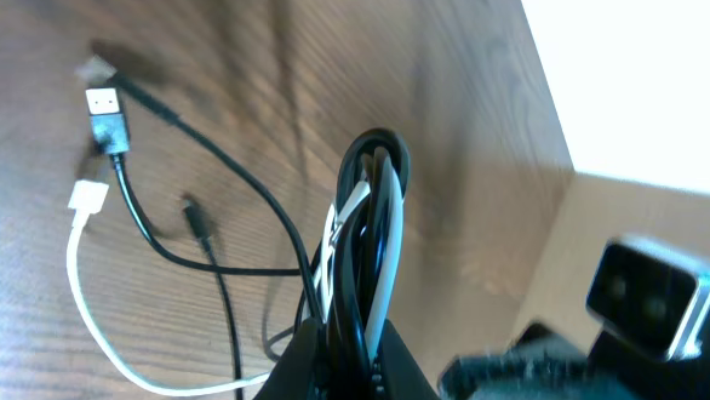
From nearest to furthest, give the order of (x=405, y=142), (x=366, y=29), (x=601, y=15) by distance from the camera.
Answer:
(x=366, y=29), (x=405, y=142), (x=601, y=15)

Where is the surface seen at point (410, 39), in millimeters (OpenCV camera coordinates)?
(51, -149, 367)

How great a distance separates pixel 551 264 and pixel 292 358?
0.93 m

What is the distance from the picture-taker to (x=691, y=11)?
0.45 m

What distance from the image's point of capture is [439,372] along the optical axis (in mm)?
630

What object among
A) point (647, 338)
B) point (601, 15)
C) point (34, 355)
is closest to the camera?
point (647, 338)

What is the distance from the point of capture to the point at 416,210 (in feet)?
1.48

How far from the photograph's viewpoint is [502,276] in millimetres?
739

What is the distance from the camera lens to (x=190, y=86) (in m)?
0.23

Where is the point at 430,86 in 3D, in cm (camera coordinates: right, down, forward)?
(7.8, -11.7, 41.0)

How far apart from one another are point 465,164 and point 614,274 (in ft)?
1.10

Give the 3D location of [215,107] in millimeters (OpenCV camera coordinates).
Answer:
(-88, -58, 244)

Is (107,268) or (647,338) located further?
(107,268)

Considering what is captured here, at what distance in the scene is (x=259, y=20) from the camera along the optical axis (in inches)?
9.88

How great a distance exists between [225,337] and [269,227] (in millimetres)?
90

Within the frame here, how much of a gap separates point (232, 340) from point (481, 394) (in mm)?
214

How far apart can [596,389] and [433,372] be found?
1.580ft

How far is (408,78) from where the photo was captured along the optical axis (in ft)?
1.25

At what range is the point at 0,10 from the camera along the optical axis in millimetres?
163

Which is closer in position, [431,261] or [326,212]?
[326,212]

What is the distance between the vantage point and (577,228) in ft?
2.86

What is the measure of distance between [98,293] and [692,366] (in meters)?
0.29

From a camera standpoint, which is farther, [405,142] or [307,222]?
[405,142]
